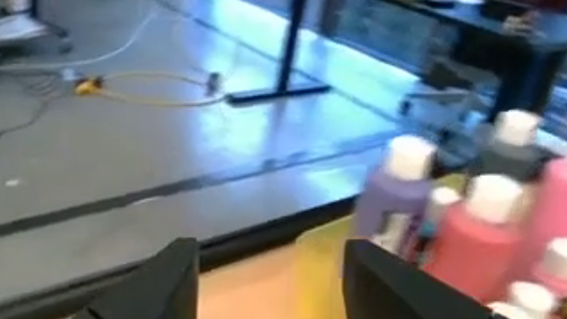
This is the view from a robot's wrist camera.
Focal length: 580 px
From where the camera stands, is pixel column 259, row 29 or pixel column 488, row 6 closer? pixel column 488, row 6
Pixel column 137, row 52 — depth (feet)? 11.6
What distance separates pixel column 190, row 123 from the camera (feet)? 9.1
Straight-line distance, pixel column 215, row 130 to pixel column 190, row 123 (feet)? 0.4
How far off is pixel column 488, row 6 from pixel column 259, row 29 (feet)? 8.1
What's the distance to pixel column 4, row 165 from the camera position (feet)? 6.9
Which one is less deep in the scene, pixel column 215, row 130 or pixel column 163, row 199? pixel column 163, row 199
